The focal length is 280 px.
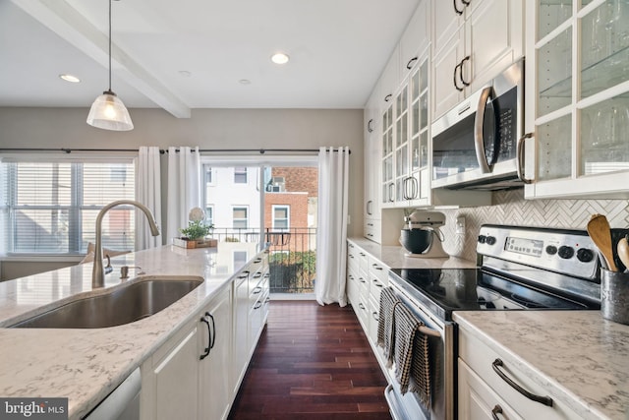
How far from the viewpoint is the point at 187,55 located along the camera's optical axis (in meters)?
2.49

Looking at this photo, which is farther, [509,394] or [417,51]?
[417,51]

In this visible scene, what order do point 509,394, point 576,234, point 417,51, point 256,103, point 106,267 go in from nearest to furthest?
point 509,394 < point 576,234 < point 106,267 < point 417,51 < point 256,103

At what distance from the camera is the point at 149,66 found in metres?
2.67

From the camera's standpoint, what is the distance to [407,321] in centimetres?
122

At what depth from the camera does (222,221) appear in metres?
3.99

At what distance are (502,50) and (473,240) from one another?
4.12 ft

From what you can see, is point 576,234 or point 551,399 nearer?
point 551,399

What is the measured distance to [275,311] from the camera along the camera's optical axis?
3359 millimetres

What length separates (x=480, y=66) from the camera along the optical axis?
1.23 m

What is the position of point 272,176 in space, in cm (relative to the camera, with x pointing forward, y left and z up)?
(393, 59, 47)

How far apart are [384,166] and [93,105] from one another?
2.41 meters

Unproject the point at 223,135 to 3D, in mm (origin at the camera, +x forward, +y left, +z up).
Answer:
(3766, 1233, 1013)

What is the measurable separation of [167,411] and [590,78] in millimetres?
1562

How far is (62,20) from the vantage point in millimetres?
1791

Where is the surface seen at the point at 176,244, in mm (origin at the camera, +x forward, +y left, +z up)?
(2723, 1354, -337)

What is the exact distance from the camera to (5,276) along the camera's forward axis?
3.69 meters

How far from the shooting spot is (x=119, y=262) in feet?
5.95

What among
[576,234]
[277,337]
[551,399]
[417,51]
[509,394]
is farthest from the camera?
[277,337]

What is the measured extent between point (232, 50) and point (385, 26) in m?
1.29

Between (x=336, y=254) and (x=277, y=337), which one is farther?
(x=336, y=254)

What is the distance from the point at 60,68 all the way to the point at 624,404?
4.10 m

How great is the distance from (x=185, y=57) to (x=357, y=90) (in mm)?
1798
